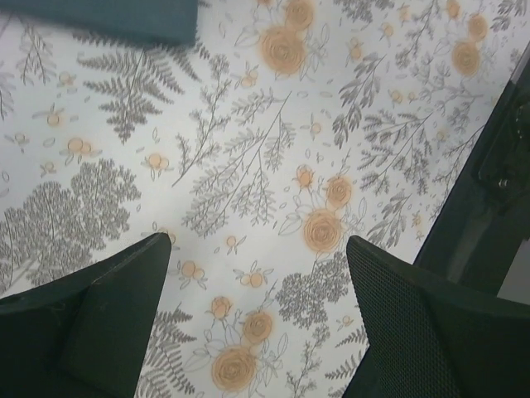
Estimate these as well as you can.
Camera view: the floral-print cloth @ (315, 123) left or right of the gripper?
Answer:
right
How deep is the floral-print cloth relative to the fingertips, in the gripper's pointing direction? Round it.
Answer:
17 centimetres
